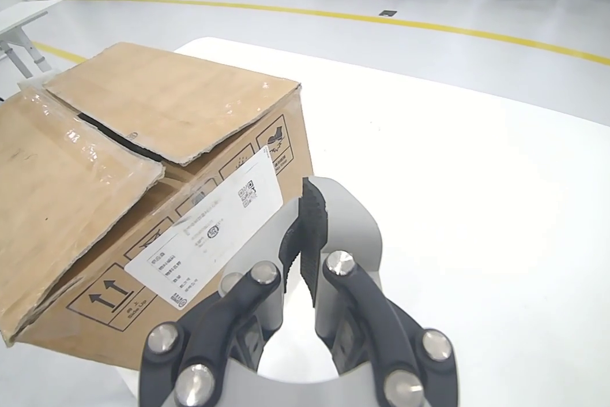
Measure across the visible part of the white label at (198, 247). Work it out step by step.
Physical span: about 12.8 cm
Endpoints: (151, 289), (277, 179)
Span in pixels = sqrt((277 - 151)^2 + (289 - 179)^2) = 167 px
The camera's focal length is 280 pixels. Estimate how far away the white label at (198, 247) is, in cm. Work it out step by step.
Depth = focal length * physical span / span in pixels = 280 * 12.8 / 167 = 21.5 cm
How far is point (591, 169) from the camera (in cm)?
31.6
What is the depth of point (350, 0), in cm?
237.6
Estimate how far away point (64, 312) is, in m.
0.145
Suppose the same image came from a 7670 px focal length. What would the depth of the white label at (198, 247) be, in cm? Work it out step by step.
Depth = focal length * physical span / span in pixels = 7670 * 12.8 / 167 = 587.9 cm
